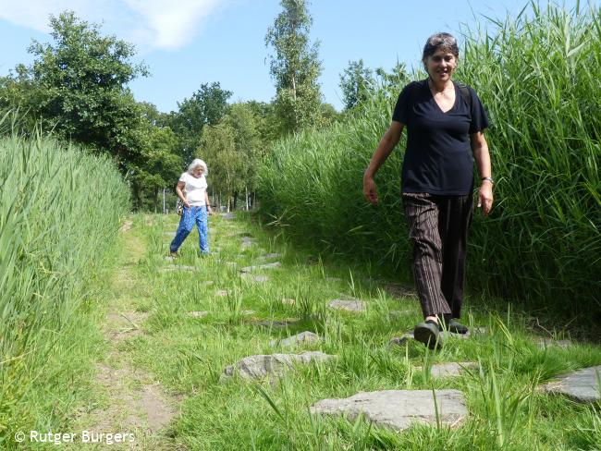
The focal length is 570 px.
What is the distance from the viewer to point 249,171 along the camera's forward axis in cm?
5116

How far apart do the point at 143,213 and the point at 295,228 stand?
833 cm

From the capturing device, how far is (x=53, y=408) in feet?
8.02

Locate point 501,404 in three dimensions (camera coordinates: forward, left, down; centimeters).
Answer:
(200, -71, 63)

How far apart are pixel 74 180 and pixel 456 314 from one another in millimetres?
3155

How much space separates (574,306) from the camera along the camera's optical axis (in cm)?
444

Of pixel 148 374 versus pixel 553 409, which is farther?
pixel 148 374

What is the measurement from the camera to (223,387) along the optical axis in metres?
2.78

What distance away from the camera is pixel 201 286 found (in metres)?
5.43

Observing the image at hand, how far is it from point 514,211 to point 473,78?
55.0 inches

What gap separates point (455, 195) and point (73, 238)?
2573 mm

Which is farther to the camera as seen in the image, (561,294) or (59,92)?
(59,92)

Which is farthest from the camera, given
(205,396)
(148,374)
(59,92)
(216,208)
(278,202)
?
(216,208)

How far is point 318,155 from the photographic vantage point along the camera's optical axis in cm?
905

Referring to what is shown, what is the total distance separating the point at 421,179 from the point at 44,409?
2474 millimetres

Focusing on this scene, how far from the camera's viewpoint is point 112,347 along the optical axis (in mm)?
3816

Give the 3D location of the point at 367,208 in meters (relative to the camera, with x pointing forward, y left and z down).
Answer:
(6.82, -0.80, -0.21)

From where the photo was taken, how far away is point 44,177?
3.59m

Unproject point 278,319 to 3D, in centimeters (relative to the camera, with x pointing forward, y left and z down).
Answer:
(441, 17, 73)

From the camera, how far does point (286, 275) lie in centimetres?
605

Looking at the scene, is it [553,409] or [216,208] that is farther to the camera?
[216,208]

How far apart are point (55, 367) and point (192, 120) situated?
2874 inches

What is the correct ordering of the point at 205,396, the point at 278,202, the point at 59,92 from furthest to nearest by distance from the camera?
the point at 59,92 > the point at 278,202 > the point at 205,396
